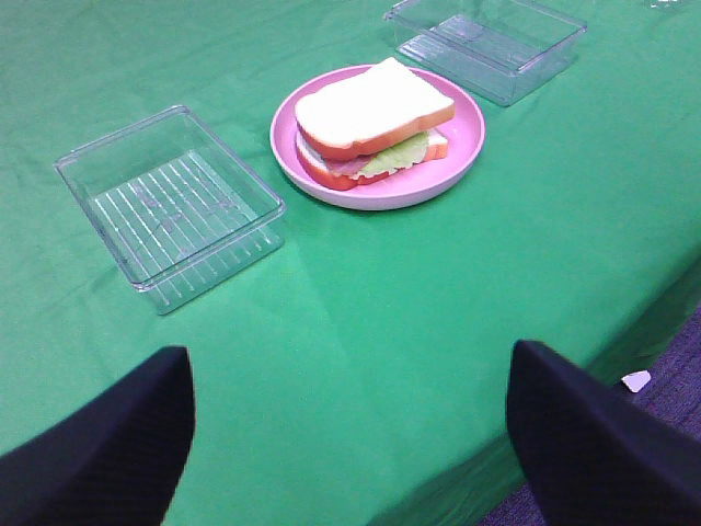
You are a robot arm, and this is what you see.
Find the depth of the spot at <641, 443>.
~78 mm
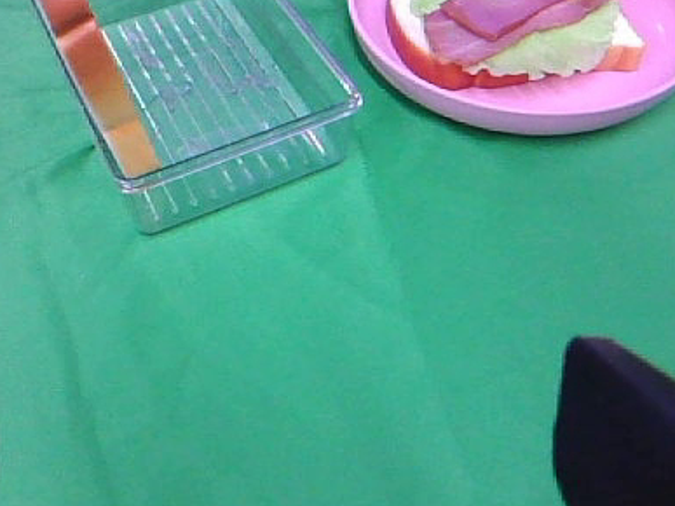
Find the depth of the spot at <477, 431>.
~386 mm
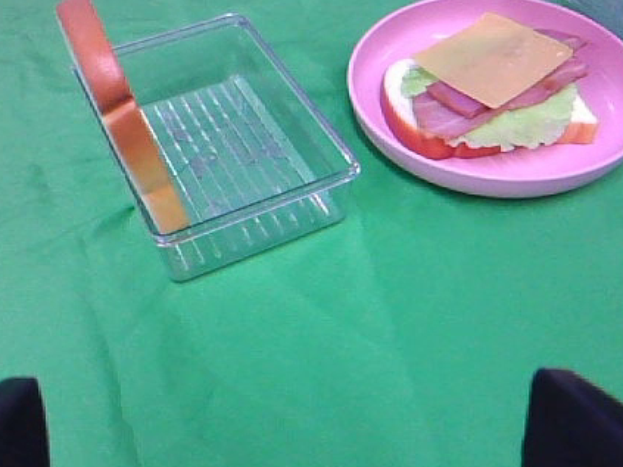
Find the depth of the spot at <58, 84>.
~569 mm
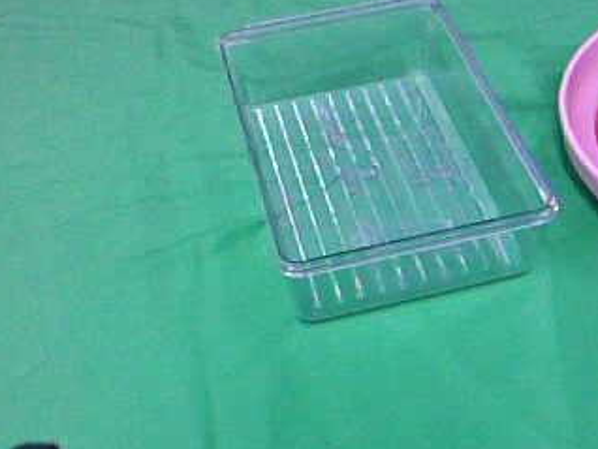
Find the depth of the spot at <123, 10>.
~649 mm
